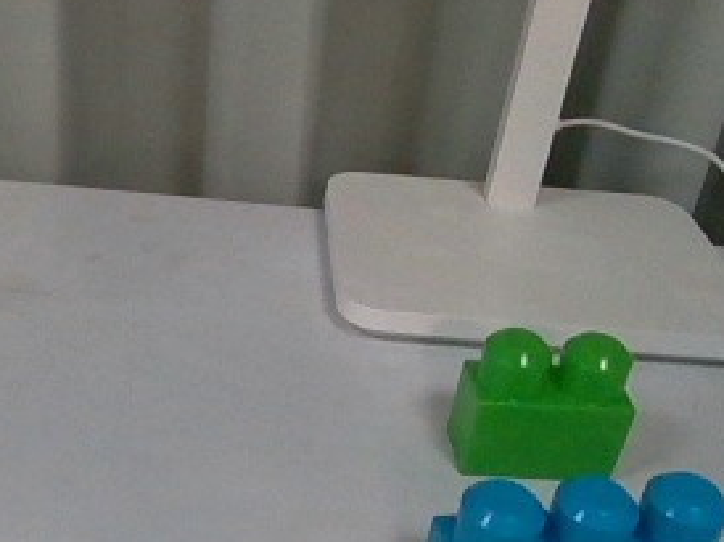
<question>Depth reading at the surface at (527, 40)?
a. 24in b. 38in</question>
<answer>a</answer>
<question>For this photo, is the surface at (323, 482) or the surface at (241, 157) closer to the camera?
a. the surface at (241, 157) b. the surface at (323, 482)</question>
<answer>b</answer>
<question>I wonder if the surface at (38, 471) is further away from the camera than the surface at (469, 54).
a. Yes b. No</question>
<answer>b</answer>
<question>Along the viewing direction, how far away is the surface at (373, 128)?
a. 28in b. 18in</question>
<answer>a</answer>
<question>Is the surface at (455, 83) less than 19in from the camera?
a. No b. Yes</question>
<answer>a</answer>
